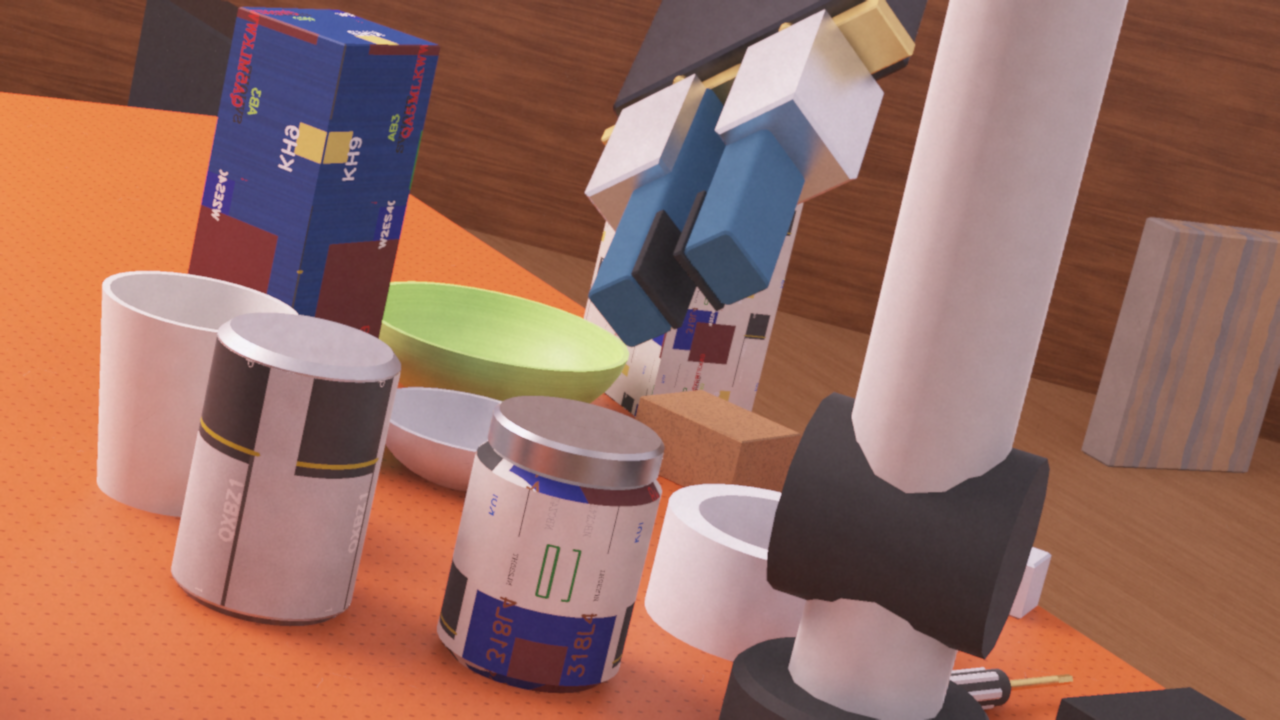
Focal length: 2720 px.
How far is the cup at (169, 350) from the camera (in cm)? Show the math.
Real size ≈ 10.4 cm
Edge pixels: (97, 477), (211, 279)
Size in pixels = √((211 − 97)² + (477 − 279)²) = 228 px
Depth = focal length × real size / size in pixels = 2720 × 10.4 / 228 = 124.1 cm
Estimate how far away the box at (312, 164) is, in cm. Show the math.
Real size ≈ 9.5 cm
Edge pixels: (213, 144), (410, 185)
Size in pixels = √((410 − 213)² + (185 − 144)²) = 201 px
Depth = focal length × real size / size in pixels = 2720 × 9.5 / 201 = 128.6 cm
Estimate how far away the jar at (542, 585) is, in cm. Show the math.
Real size ≈ 11.9 cm
Edge pixels: (519, 687), (584, 402)
Size in pixels = √((584 − 519)² + (687 − 402)²) = 292 px
Depth = focal length × real size / size in pixels = 2720 × 11.9 / 292 = 110.8 cm
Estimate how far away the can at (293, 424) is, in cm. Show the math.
Real size ≈ 12.5 cm
Edge pixels: (255, 621), (315, 318)
Size in pixels = √((315 − 255)² + (621 − 318)²) = 309 px
Depth = focal length × real size / size in pixels = 2720 × 12.5 / 309 = 110.0 cm
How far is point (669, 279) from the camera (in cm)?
64.6
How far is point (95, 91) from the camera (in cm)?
490.9
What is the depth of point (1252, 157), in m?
4.59
